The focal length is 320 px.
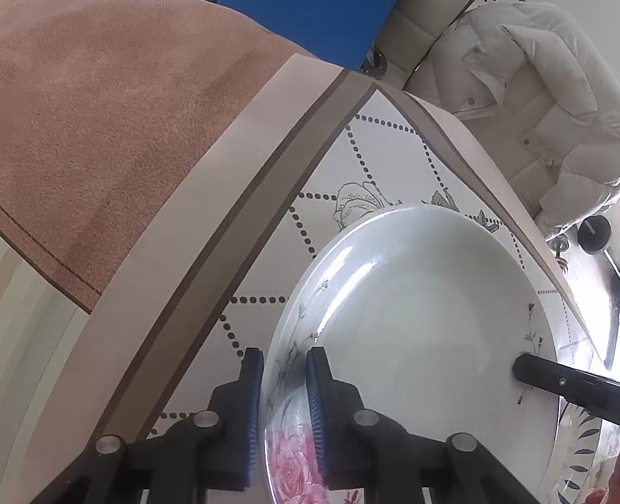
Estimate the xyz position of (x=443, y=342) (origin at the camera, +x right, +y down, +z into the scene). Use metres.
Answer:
(0.079, 0.051, 0.172)

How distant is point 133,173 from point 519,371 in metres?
0.259

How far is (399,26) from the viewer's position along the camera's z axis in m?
0.593

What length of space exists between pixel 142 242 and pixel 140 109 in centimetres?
8.3

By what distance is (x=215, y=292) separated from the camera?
15.5 cm

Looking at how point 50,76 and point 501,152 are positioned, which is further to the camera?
point 501,152

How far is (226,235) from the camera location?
0.533 feet

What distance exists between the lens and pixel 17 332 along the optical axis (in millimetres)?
113

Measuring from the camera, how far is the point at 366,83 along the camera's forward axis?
195mm

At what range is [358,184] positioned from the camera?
0.196 metres

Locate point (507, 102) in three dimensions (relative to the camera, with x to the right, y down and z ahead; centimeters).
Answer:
(45.7, -34.5, 58.1)

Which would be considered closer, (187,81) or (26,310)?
(26,310)

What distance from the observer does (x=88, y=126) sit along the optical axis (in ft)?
0.476

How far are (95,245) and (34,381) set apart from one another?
82 millimetres

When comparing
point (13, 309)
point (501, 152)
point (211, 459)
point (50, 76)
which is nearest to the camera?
point (211, 459)

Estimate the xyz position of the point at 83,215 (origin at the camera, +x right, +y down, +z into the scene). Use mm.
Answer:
(-117, -21, 137)

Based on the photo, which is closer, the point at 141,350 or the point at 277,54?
the point at 141,350

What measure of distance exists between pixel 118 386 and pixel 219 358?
0.181 feet

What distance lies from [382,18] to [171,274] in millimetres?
609

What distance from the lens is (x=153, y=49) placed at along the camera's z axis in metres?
0.167

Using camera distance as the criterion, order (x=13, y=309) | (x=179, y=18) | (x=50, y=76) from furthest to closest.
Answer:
(x=179, y=18), (x=50, y=76), (x=13, y=309)

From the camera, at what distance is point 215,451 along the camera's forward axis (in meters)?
0.064

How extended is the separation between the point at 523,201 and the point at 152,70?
34.31 inches
